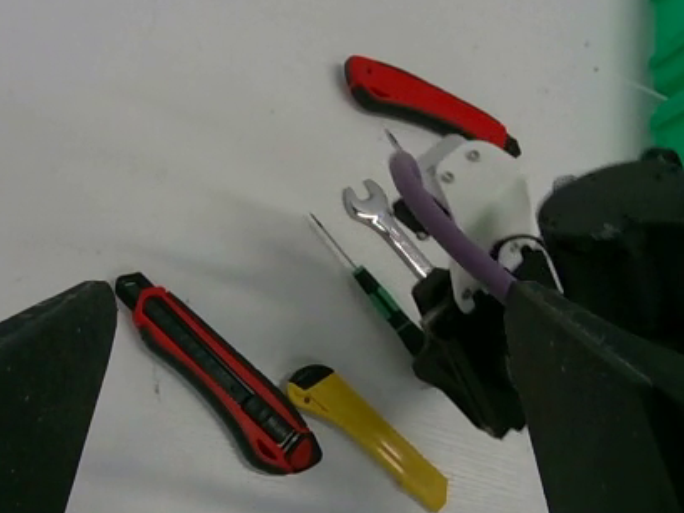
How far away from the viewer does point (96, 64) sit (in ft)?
1.411

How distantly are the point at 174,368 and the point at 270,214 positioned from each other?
0.120 meters

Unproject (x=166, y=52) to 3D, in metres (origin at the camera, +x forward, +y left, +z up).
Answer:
(0.451, 0.124, 0.144)

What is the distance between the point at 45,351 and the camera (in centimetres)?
11.5

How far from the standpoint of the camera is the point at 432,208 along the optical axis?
0.289 m

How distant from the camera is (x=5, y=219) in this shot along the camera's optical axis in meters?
0.382

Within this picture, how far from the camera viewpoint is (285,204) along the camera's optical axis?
0.447 meters

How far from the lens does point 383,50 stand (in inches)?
20.36

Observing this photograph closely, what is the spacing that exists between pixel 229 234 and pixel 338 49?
18.0cm

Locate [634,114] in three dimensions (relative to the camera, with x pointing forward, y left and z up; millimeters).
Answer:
(595, -269, 131)

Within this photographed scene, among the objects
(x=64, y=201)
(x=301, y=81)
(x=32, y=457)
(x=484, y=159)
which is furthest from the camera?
(x=301, y=81)

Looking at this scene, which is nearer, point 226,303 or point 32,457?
point 32,457

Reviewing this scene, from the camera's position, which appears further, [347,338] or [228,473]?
[347,338]

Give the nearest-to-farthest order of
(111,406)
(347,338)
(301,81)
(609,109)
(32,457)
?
(32,457) → (111,406) → (347,338) → (301,81) → (609,109)

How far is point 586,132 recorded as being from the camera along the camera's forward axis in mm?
567

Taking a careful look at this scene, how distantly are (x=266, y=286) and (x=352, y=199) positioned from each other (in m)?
0.090

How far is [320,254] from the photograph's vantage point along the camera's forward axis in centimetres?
44.4

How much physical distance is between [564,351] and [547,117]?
1.579 feet

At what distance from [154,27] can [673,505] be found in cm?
45.4

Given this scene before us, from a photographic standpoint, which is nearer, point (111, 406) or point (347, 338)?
point (111, 406)

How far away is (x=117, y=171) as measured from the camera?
41.4cm

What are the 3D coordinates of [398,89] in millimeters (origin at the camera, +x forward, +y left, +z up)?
(481, -42, 125)

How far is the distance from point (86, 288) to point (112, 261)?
0.273 m
